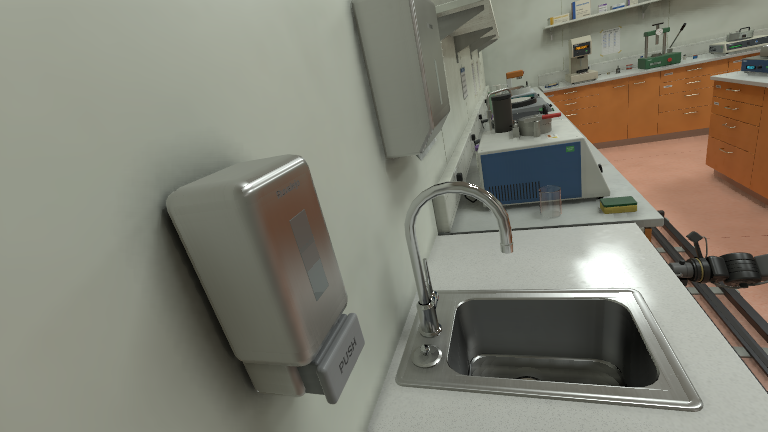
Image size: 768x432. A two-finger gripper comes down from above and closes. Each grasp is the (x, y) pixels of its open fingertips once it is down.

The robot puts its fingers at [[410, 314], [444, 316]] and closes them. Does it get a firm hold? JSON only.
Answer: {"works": true}

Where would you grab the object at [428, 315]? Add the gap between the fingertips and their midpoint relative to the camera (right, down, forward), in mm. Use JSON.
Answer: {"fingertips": [[411, 320], [444, 313]], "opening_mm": 77, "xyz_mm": [100, 229, 809]}

